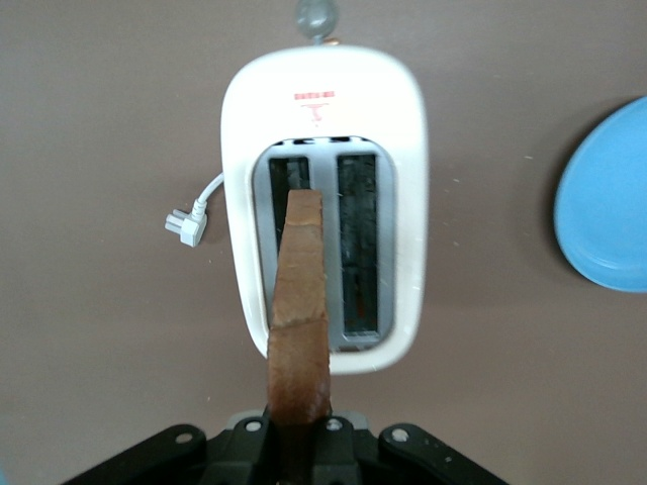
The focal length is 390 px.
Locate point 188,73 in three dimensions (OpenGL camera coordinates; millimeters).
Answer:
(-131, 164, -368)

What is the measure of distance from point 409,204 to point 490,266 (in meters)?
0.226

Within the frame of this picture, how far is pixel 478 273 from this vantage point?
42.9 cm

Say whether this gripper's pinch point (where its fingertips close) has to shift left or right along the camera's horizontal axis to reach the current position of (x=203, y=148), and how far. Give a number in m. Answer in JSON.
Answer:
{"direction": "left", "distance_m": 0.113}

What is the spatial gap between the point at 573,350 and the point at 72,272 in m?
0.591

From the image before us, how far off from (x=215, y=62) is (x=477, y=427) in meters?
0.525

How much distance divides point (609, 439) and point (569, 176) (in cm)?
36.5

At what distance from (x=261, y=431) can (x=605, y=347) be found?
490 millimetres

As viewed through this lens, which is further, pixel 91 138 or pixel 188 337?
pixel 188 337

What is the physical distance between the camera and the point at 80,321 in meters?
0.469

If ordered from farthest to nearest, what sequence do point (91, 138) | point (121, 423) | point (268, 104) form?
point (121, 423), point (91, 138), point (268, 104)

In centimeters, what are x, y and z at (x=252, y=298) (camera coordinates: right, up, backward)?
(-5.1, -3.6, -27.0)

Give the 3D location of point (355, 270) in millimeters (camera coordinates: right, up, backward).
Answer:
(20, -16, -271)

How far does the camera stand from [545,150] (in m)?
0.381

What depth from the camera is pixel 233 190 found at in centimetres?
24.3

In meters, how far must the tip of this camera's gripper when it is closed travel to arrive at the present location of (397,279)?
0.118

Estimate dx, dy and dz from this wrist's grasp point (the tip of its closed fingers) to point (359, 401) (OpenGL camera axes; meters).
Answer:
(0.052, -0.135, -0.333)

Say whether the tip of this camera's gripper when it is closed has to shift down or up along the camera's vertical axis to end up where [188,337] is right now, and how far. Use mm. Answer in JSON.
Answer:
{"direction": "down", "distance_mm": 48}

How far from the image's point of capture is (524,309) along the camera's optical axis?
44.2cm

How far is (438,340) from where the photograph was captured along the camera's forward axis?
46.1 cm

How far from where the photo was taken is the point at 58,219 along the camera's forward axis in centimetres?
42.4

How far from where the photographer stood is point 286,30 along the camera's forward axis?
353mm

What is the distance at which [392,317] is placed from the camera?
27.1cm

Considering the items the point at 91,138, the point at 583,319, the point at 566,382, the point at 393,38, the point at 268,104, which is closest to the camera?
the point at 268,104

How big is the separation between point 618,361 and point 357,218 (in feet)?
1.353

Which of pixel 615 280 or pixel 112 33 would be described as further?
pixel 615 280
